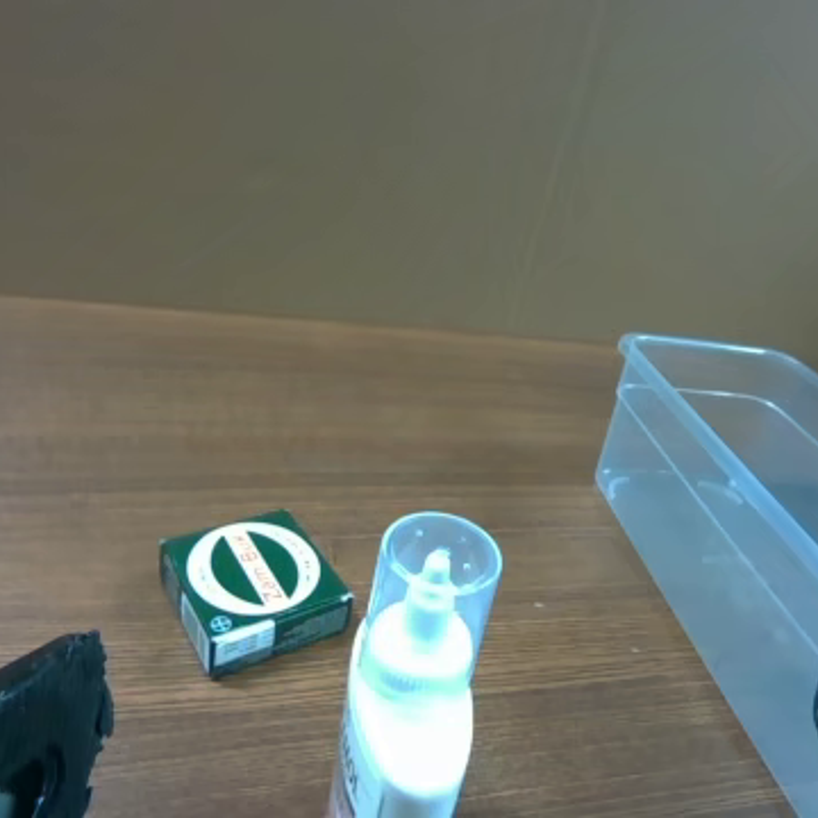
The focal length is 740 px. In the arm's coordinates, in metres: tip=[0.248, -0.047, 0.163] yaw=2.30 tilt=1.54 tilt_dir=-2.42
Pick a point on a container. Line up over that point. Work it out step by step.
Container: pixel (700, 496)
Spot straight below the gripper: below the image
Error right in the image: about 0.144 m
Error up in the image: about 0.238 m
Image right, in the arm's axes = (cos(yaw), sin(yaw)) = (cos(2.30), sin(2.30)) = (-0.666, 0.746)
Image up, in the arm's axes = (-sin(yaw), cos(yaw)) = (-0.746, -0.666)
Move = error right * image right + error up * image up = 0.144 * (-0.666, 0.746) + 0.238 * (-0.746, -0.666) = (-0.273, -0.051) m
New position = tip + move = (0.248, -0.047) + (-0.273, -0.051) = (-0.025, -0.098) m
Distance to move = sqrt((-0.273)^2 + (-0.051)^2) = 0.278 m
Lined up already (within 0.02 m)? 0.278 >= 0.02, so no
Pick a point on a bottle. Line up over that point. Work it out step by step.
Bottle: pixel (437, 569)
Spot straight below the gripper: below the image
Error right in the image: about 0.002 m
Error up in the image: about 0.070 m
Image right, in the arm's axes = (cos(yaw), sin(yaw)) = (cos(2.30), sin(2.30)) = (-0.666, 0.746)
Image up, in the arm's axes = (-sin(yaw), cos(yaw)) = (-0.746, -0.666)
Move = error right * image right + error up * image up = 0.002 * (-0.666, 0.746) + 0.070 * (-0.746, -0.666) = (-0.054, -0.045) m
New position = tip + move = (0.248, -0.047) + (-0.054, -0.045) = (0.194, -0.092) m
Distance to move = sqrt((-0.054)^2 + (-0.045)^2) = 0.070 m
Lined up already (within 0.02 m)? 0.070 >= 0.02, so no
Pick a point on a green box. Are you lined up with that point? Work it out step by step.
Green box: pixel (262, 598)
Spot straight below the gripper: below the image
Error right in the image: about -0.054 m
Error up in the image: about 0.166 m
Image right, in the arm's axes = (cos(yaw), sin(yaw)) = (cos(2.30), sin(2.30)) = (-0.666, 0.746)
Image up, in the arm's axes = (-sin(yaw), cos(yaw)) = (-0.746, -0.666)
Move = error right * image right + error up * image up = -0.054 * (-0.666, 0.746) + 0.166 * (-0.746, -0.666) = (-0.088, -0.151) m
New position = tip + move = (0.248, -0.047) + (-0.088, -0.151) = (0.160, -0.198) m
Distance to move = sqrt((-0.088)^2 + (-0.151)^2) = 0.175 m
Lined up (within 0.02 m)? 0.175 >= 0.02, so no
